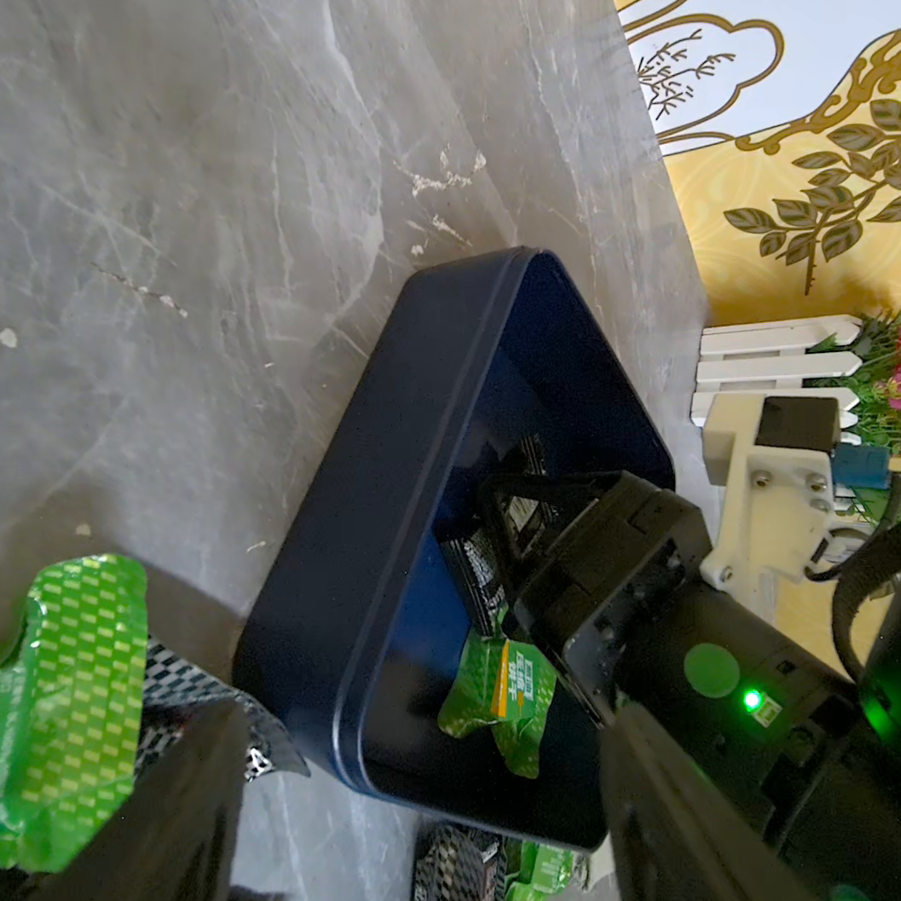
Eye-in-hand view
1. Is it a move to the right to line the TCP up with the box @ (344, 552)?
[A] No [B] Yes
A
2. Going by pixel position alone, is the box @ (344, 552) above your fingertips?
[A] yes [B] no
A
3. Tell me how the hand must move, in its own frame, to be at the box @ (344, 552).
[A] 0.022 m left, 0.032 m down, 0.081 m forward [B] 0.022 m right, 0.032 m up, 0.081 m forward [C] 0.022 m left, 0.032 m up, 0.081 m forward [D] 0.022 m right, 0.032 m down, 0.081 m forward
A
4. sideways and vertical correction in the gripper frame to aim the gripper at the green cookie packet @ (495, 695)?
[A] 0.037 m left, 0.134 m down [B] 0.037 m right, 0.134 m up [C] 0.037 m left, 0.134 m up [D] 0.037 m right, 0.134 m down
D
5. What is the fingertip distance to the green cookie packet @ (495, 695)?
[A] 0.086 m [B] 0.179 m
B
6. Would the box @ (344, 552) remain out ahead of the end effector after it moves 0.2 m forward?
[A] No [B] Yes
A
